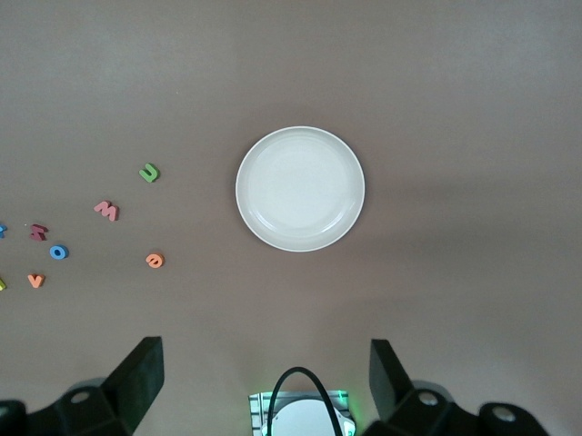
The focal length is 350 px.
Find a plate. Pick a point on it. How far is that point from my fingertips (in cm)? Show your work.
Where the fingertips would meet: pixel (270, 347), depth ≈ 16.4 cm
Plate: pixel (300, 179), depth ≈ 55.5 cm
Forward = object depth - fingertip depth = 55.5 - 16.4 = 39.1 cm
Right of the fingertips ≈ 2.2 cm
Down from the fingertips ≈ -12.3 cm
Total distance = √(forward² + right² + down²) = √(39.1² + 2.2² + (-12.3)²) = 41.0 cm
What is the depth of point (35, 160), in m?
0.55
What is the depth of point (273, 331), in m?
0.65
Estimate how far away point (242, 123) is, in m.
0.53
